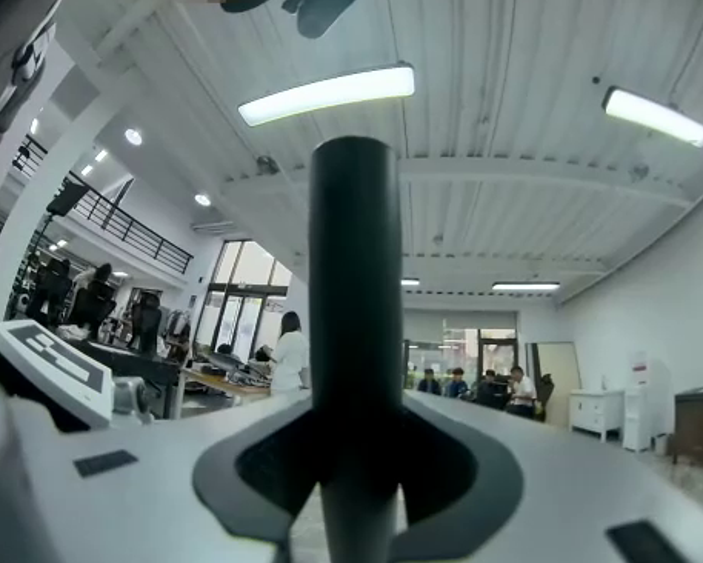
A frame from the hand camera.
What's the camera-distance offset of point (202, 223) beyond point (468, 374)? Tell me briefly.
Answer:
Around 294 centimeters deeper.
From this vantage point, how far off is point (419, 129)? Tell me briefly.
Answer:
163 centimeters, roughly.
Estimate how far from the lens point (288, 294) is. Tell me briefly.
Answer:
I'd estimate 610 centimeters.
What's the z-distance of point (554, 420) from the camera? Tell me briefly.
Answer:
Its depth is about 306 centimeters.
How far away from the viewer does point (574, 365) sit? Tell me briefly.
Answer:
Its depth is about 333 centimeters.
Report the depth value at point (223, 151). Tell me briefly.
Answer:
Roughly 206 centimeters.
